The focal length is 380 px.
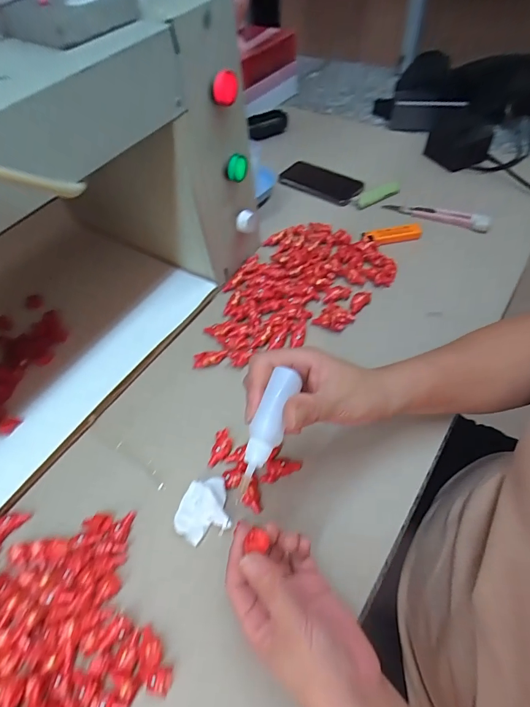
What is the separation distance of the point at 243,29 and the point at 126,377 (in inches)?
38.50

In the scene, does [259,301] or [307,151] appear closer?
[259,301]

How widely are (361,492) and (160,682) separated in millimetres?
214

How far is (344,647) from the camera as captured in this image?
257 mm

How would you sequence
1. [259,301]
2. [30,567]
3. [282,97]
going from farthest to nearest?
[282,97] > [259,301] > [30,567]

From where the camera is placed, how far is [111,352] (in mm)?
449

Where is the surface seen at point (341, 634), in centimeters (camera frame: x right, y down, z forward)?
(5.3, 19.7, 26.4)

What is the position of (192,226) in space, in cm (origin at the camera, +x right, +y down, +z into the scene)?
(-8.6, -15.1, 45.0)

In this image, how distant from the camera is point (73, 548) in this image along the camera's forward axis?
1.089 feet

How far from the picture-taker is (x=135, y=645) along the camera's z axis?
290 millimetres

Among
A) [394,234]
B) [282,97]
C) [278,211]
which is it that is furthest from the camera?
[282,97]

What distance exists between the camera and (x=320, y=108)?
2.767ft

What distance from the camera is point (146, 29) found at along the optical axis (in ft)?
1.020

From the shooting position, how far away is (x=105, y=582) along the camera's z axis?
0.312 m

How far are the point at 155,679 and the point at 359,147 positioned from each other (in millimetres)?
869

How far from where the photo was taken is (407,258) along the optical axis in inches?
24.57

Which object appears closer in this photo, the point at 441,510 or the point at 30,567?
the point at 30,567

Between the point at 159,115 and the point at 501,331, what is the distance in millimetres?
378

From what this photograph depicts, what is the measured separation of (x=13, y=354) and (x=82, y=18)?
34.3 cm

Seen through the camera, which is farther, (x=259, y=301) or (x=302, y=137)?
(x=302, y=137)

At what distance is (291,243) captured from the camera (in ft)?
1.780

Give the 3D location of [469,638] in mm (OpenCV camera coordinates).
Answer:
(155, 216, 287)

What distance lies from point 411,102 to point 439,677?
0.866 m
